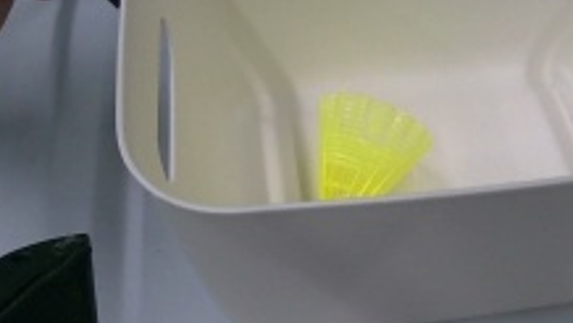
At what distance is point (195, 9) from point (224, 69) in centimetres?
4.4

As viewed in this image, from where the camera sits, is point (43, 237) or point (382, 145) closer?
point (382, 145)

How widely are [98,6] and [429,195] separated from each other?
0.35m

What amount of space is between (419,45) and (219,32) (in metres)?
0.12

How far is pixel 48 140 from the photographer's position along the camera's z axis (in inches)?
14.48

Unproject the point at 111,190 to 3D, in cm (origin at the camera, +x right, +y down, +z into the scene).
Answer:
(-10.3, 1.8, 34.4)

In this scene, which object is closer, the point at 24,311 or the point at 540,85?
the point at 24,311

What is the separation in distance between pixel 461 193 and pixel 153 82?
0.13 m

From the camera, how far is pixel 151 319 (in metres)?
0.30

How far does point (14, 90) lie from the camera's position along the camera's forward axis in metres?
0.39

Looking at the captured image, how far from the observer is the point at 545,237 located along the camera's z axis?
0.19m

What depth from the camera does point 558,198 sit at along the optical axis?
0.545 feet

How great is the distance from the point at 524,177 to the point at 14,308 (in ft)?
1.02

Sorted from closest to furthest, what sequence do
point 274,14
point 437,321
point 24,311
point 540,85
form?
point 24,311
point 437,321
point 274,14
point 540,85

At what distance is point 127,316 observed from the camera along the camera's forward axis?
0.30 meters

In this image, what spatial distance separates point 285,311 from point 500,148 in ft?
0.60

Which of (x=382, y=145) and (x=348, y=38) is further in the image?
(x=348, y=38)

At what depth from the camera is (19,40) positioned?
0.42 meters

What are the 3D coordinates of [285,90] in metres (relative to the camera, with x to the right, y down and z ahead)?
(0.000, -0.044, 0.366)

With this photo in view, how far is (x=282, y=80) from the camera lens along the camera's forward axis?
364 millimetres

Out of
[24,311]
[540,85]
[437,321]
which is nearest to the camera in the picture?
[24,311]

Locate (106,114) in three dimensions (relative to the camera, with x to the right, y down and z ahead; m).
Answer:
(-0.115, -0.030, 0.377)

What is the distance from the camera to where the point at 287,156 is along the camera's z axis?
34.5 cm
